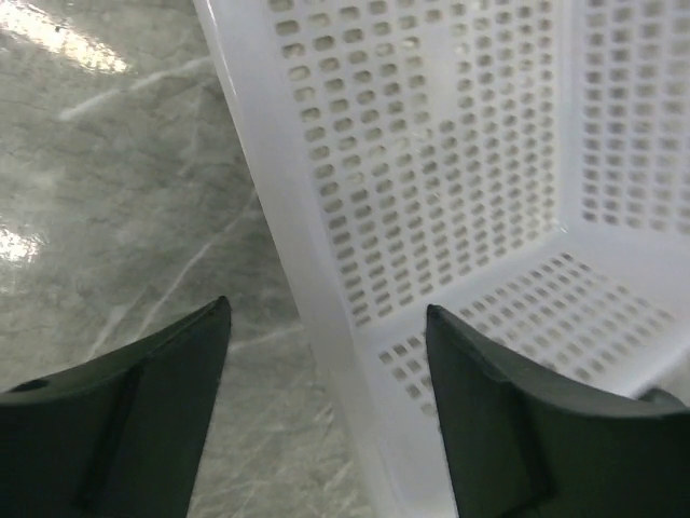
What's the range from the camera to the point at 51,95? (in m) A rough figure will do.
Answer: 0.16 m
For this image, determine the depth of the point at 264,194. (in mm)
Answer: 105 mm
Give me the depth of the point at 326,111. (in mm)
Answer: 211 mm
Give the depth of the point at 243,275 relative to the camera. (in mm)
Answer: 219 mm
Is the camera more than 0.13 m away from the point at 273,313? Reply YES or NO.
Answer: YES
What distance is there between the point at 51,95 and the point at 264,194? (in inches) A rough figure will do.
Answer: 5 in
